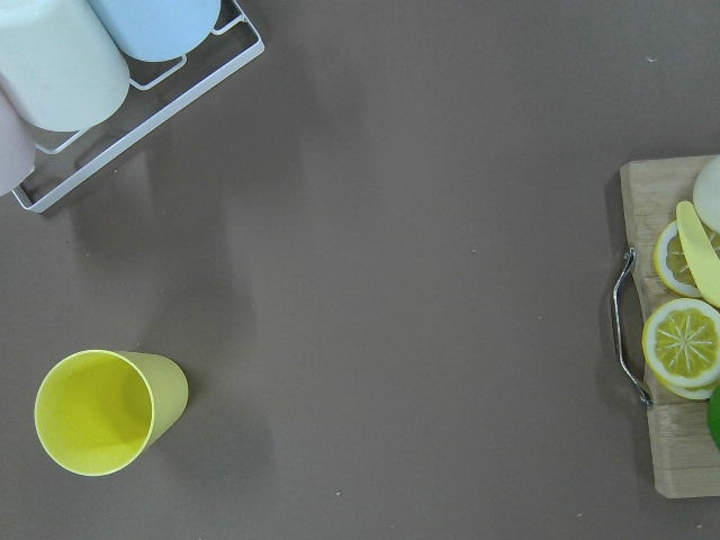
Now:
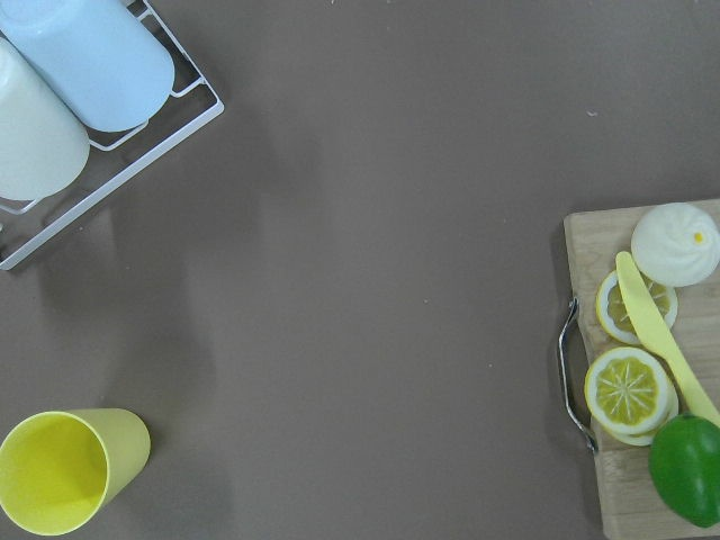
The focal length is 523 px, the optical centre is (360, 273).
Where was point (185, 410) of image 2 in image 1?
[223, 358]
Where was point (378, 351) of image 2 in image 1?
[423, 301]
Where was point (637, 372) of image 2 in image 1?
[697, 325]
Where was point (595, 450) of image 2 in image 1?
[650, 404]
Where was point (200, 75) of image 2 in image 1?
[241, 12]
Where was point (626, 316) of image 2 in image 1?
[686, 268]
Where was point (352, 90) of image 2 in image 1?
[399, 30]
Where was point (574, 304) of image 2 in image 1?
[630, 255]
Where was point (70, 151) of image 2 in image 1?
[111, 79]
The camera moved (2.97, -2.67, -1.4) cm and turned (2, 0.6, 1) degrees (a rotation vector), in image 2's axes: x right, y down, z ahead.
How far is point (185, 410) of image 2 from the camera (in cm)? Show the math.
In image 1: (223, 358)
Lens distortion: small
Corrected for the turn = (223, 358) rotated by (-2, -0.6, -1) degrees = (218, 380)
Parallax in x = 218 - 185 = 33 px
Pixels from centre = 218 - 360 = -142 px
Depth = (focal length * move right - pixels from centre * move ahead) / parallax = (523 * 2.97 - (-142) * (-1.4)) / 33 = (1553.31 - 198.8) / 33 = 1354.51 / 33 = 41.0 cm
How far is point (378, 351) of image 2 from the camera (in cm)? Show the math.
In image 1: (423, 301)
Lens distortion: small
Corrected for the turn = (423, 301) rotated by (-2, -0.6, -1) degrees = (418, 318)
Parallax in x = 418 - 378 = 40 px
Pixels from centre = 418 - 360 = 58 px
Depth = (focal length * move right - pixels from centre * move ahead) / parallax = (523 * 2.97 - 58 * (-1.4)) / 40 = (1553.31 - (-81.2)) / 40 = 1634.51 / 40 = 40.9 cm
